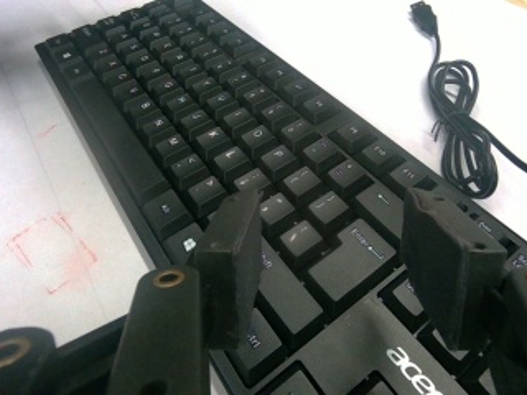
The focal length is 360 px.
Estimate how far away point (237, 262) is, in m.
0.07
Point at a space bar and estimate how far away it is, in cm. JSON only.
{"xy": [145, 181], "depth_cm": 17.2}
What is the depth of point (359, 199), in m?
0.16
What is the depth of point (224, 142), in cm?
18.5
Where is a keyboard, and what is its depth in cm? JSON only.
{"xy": [208, 124], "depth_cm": 19.5}
